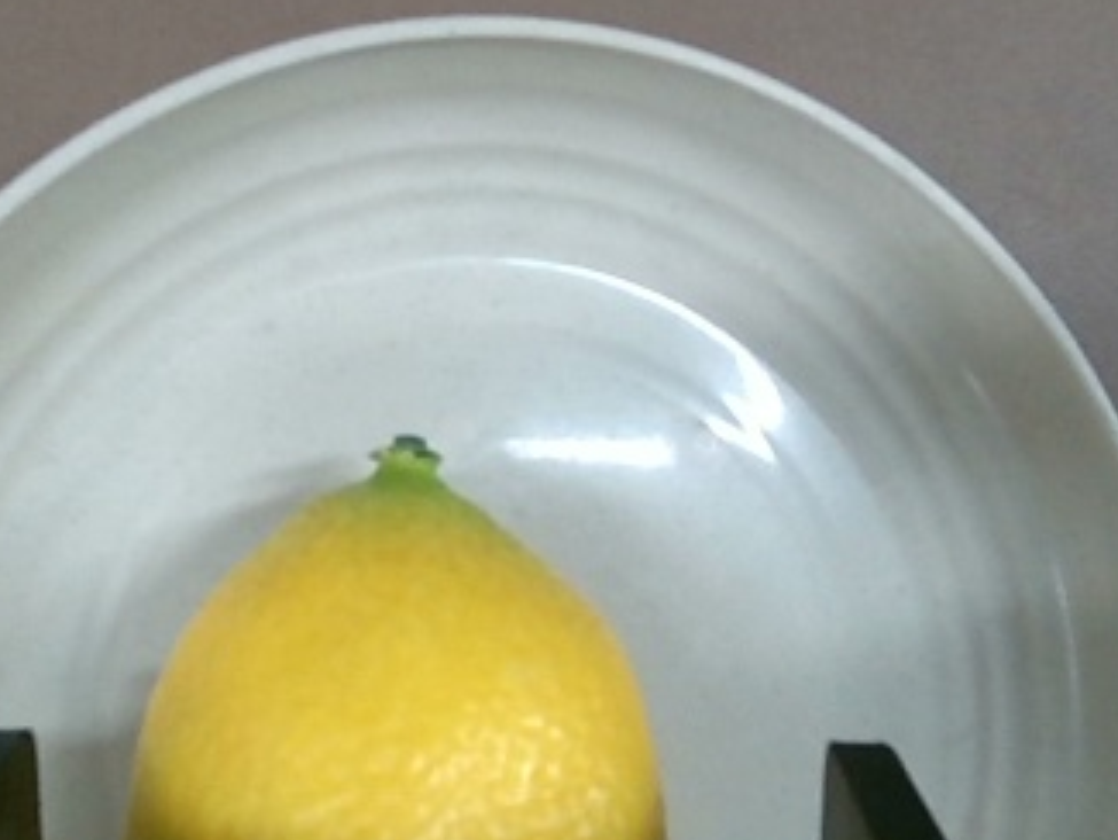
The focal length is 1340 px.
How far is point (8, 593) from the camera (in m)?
0.173
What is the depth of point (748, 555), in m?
0.199
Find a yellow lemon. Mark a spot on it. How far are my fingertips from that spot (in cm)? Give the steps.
Where the fingertips would meet: at (432, 805), depth: about 16.4 cm
Yellow lemon: at (397, 824), depth: about 12.8 cm
Forward = object depth - fingertip depth = 12.8 - 16.4 = -3.6 cm
Right of the fingertips: about -0.1 cm
Down from the fingertips: about -1.2 cm
Distance = sqrt(forward^2 + right^2 + down^2) = sqrt((-3.6)^2 + (-0.1)^2 + (-1.2)^2) = 3.8 cm
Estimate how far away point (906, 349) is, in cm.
19.8
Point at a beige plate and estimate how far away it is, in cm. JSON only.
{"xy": [989, 497], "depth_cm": 19.8}
